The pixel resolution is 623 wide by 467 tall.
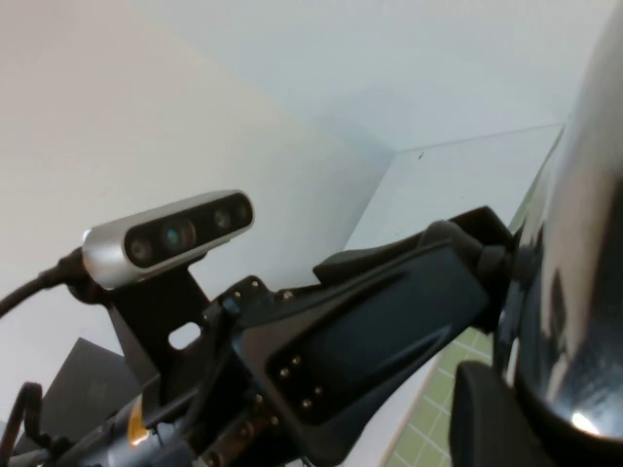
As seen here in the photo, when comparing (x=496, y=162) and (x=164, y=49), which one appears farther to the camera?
(x=164, y=49)

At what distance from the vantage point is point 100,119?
1.16m

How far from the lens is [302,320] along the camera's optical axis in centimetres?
17.8

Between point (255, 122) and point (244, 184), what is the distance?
5.36 inches

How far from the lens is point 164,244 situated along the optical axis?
24.9 centimetres

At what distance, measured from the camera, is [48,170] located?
3.758 feet

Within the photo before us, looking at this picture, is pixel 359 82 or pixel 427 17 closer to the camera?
pixel 427 17

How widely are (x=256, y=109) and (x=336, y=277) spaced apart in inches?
43.62

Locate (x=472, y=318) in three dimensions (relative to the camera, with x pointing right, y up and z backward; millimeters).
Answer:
(45, -20, -165)

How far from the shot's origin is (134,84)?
3.863 ft

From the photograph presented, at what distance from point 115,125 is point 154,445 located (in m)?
1.06

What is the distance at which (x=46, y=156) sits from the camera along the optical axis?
3.745 feet

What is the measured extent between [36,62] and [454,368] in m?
0.93

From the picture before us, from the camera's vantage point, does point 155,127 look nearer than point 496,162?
No

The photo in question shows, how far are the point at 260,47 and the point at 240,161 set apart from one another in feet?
0.94

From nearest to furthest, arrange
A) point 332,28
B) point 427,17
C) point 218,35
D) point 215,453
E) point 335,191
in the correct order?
point 215,453 → point 427,17 → point 332,28 → point 218,35 → point 335,191

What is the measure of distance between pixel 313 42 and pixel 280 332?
832 mm

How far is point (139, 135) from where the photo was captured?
119.4 cm

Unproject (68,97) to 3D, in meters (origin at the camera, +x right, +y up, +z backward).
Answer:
(-0.461, 0.285, -1.141)

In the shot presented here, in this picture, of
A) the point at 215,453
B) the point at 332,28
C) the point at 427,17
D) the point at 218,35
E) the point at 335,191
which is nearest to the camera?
the point at 215,453

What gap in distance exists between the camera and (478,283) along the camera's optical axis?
0.16 m

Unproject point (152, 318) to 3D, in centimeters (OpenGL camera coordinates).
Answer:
(-6.5, -3.0, -24.6)

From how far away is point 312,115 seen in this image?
128.8 centimetres
